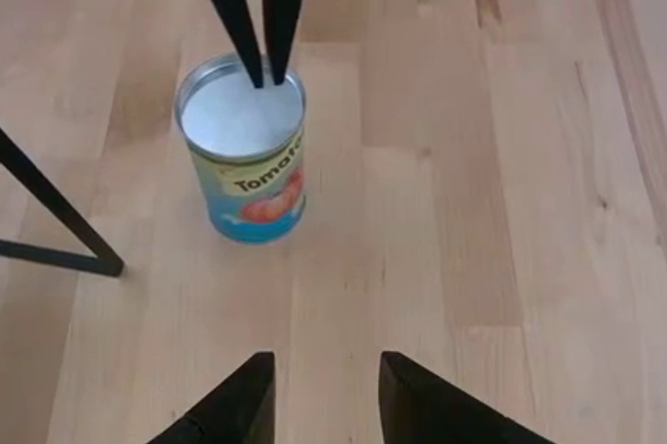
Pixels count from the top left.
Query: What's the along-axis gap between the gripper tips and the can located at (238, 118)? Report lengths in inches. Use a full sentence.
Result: In the gripper's forward direction, the gap from the tips to the can located at (238, 118) measures 6.7 in.
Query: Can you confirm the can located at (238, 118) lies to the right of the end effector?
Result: no
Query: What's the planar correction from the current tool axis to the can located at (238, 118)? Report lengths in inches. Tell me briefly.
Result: You'd move 1.2 in left and 1.8 in up.
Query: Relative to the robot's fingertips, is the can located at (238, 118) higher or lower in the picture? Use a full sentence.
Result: In the picture, the can located at (238, 118) appears higher than the robot's fingertips.
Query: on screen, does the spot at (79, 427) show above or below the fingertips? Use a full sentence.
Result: The spot at (79, 427) appears below the fingertips in the shot.
